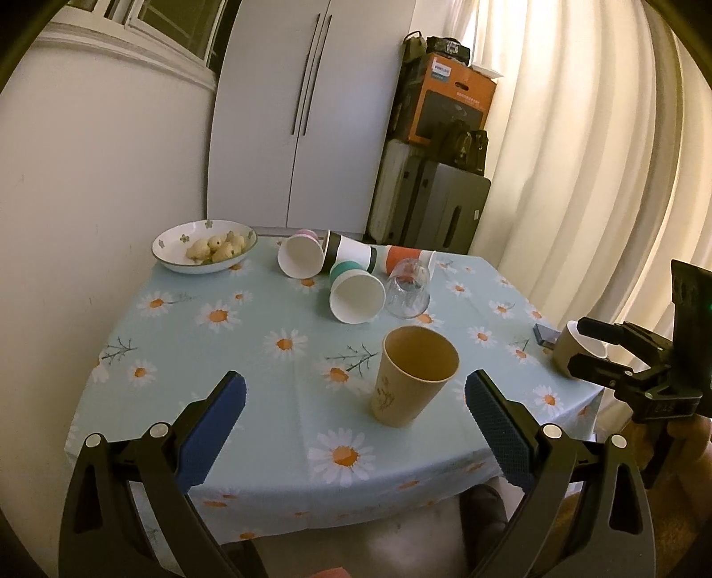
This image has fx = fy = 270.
Q1. Determine the additional camera distance of pixel 365,133 over pixel 141,383. Reply in plain English.
A1. The additional distance from the camera to pixel 365,133, beyond pixel 141,383, is 117.1 cm.

Q2. Which sits further from the lens, pixel 240,95 or pixel 337,487? Reply in plain English.
A2. In this photo, of pixel 337,487 and pixel 240,95, the more distant one is pixel 240,95.

Q3. Is pixel 133,269 nearer to the point the photo was taken from than pixel 220,117? Answer yes or no.
A3. yes

Q4. From where this photo was taken, how far away is pixel 394,408? Reply in plain English.
A4. The distance between the lens and pixel 394,408 is 23.6 cm.

Q5. How far apart are pixel 240,95 and pixel 141,383 in real space, point to point? Reply in plain English.
A5. Taking depth into account, pixel 240,95 and pixel 141,383 are 152.6 cm apart.

Q6. How far is pixel 220,117 from pixel 365,133? Reply in plain English.
A6. From pixel 220,117 to pixel 365,133 it is 83.6 cm.

